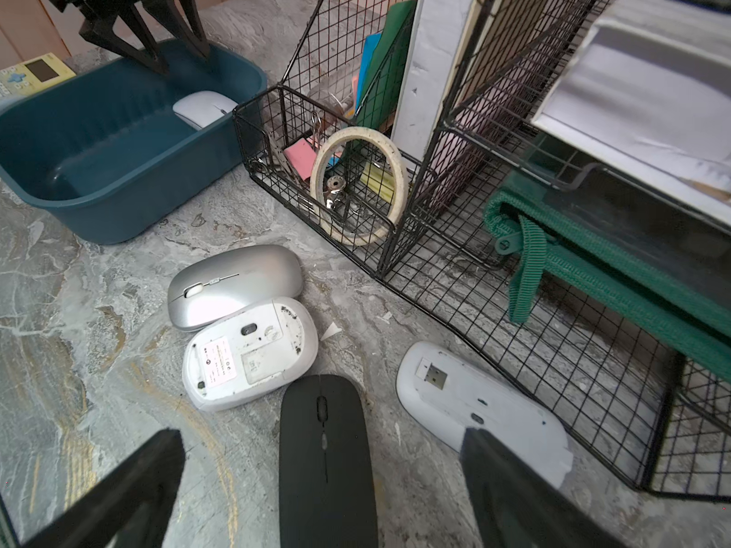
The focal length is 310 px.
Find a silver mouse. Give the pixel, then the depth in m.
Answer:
[235,284], 0.236 m

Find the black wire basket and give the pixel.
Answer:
(567, 360)

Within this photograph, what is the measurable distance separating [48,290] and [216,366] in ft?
0.601

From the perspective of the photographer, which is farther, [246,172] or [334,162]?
[246,172]

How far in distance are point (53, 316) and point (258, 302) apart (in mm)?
179

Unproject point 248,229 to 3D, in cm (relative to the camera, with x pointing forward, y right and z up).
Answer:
(29.5, -11.9, 4.2)

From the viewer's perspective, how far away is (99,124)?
0.300m

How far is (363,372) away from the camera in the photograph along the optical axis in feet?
0.799

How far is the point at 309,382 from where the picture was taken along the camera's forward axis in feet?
0.708

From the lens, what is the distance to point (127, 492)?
0.064 m

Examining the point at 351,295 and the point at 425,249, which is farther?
the point at 425,249

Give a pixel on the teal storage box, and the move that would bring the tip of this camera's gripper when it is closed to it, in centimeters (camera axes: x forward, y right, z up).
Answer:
(103, 199), offset (12.2, -19.6, 10.5)

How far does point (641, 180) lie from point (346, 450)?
19.7 centimetres

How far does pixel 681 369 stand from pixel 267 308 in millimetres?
330

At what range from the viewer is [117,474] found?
66 millimetres

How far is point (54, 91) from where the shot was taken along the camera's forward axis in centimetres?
26.0

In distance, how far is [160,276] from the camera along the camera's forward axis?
0.843 ft

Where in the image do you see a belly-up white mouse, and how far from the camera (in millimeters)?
[250, 354], 207 millimeters

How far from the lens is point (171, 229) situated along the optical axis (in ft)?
0.927

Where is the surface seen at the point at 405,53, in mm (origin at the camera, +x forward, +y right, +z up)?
(271, 33, 179)

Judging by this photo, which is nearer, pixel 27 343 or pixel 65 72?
pixel 27 343

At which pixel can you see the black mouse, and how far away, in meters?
[325, 475], 0.186 meters

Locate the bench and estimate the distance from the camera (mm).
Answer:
(45, 332), 218 mm
